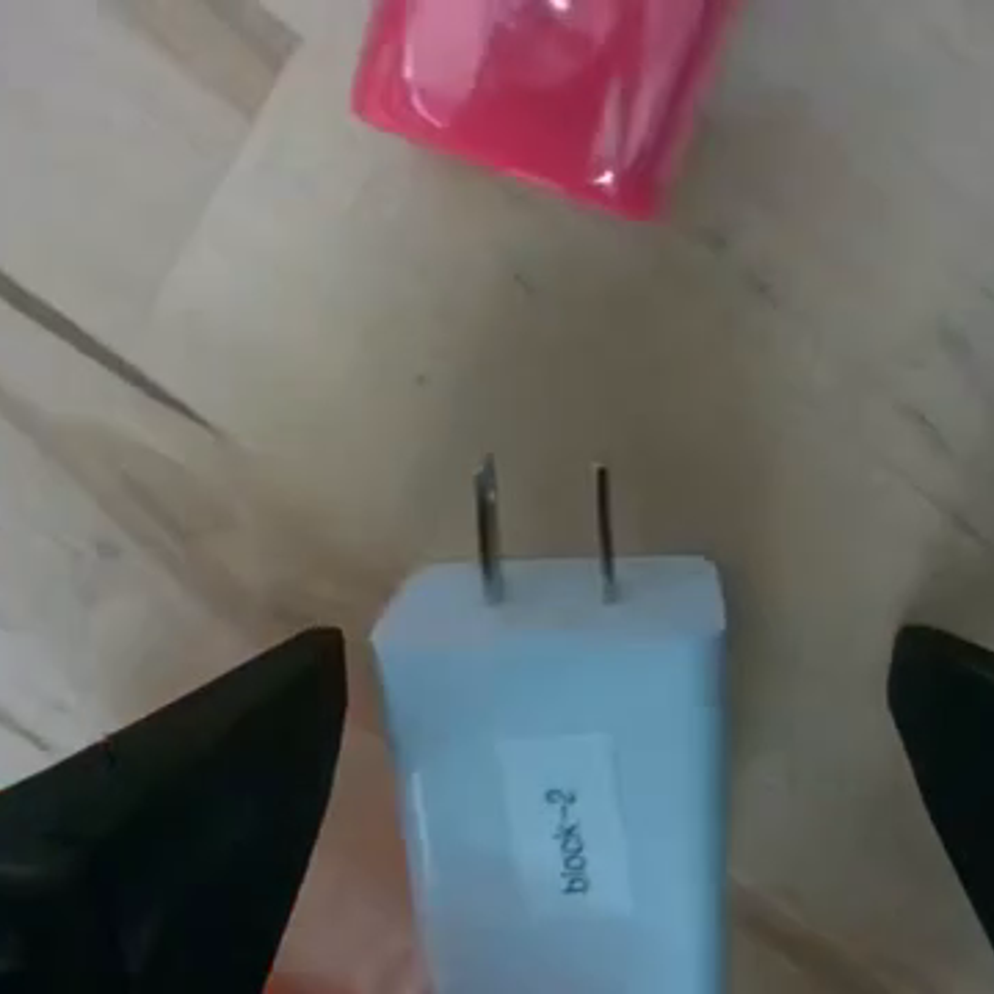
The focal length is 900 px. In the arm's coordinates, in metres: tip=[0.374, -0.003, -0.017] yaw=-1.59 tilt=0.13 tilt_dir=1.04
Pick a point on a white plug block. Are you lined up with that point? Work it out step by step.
White plug block: pixel (553, 733)
Where the gripper would land: (629, 661)
Error right in the image ≈ -0.006 m
Error up in the image ≈ 0.005 m (measured in the arm's xy plane; from this camera angle, the point appears below the landing spot)
Image right, in the arm's axes = (cos(yaw), sin(yaw)) = (cos(-1.59), sin(-1.59)) = (-0.019, -1.000)
Image up, in the arm's axes = (-sin(yaw), cos(yaw)) = (1.000, -0.019)
Move = error right × image right + error up × image up = -0.006 × (-0.019, -1.000) + 0.005 × (1.000, -0.019) = (0.005, 0.006) m
Goal = tip + move = (0.374, -0.003) + (0.005, 0.006) = (0.379, 0.003) m
Distance to move = √(0.005² + 0.006²) = 0.008 m
Lined up (within 0.02 m)? 0.008 < 0.02, so yes
